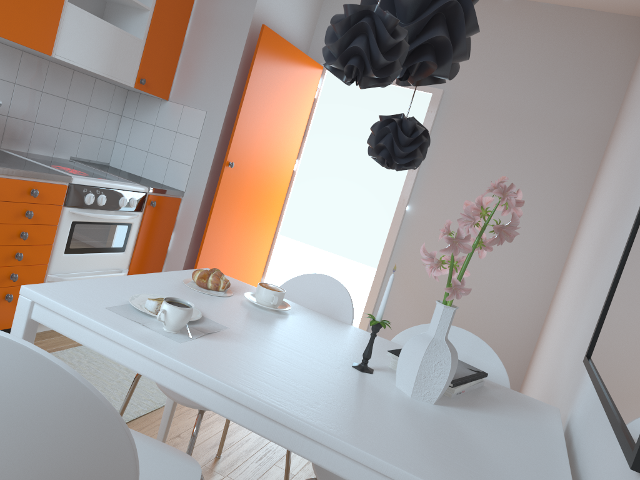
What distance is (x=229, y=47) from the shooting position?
3580 mm

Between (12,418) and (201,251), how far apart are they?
278cm

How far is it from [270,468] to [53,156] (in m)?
2.36

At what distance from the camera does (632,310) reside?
4.03 feet

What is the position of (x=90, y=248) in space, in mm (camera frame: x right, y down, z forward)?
(-1179, 81, 3065)

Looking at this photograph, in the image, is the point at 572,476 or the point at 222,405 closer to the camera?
the point at 222,405

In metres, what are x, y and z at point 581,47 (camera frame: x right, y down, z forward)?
(1.82, -1.22, 3.63)

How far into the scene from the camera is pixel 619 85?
355 centimetres

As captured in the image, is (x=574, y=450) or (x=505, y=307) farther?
(x=505, y=307)

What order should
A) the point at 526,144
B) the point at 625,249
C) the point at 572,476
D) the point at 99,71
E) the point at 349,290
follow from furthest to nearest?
the point at 349,290, the point at 526,144, the point at 99,71, the point at 625,249, the point at 572,476

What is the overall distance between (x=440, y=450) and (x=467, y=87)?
10.8 feet

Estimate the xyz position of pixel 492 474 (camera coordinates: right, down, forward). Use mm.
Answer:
(366, 464, 1070)

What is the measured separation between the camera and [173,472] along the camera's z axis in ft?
4.24

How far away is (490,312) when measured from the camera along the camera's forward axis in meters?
3.83

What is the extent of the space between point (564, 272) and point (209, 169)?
2.35 m

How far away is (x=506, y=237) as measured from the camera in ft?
4.33

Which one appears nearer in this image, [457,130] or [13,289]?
[13,289]

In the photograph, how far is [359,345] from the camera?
5.48 feet

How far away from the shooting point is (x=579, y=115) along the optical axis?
3633 millimetres

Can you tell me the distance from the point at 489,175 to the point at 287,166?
1.48 meters

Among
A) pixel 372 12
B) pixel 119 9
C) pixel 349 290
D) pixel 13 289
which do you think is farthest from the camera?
pixel 349 290

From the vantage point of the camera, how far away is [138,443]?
4.55ft

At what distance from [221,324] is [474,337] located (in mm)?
874
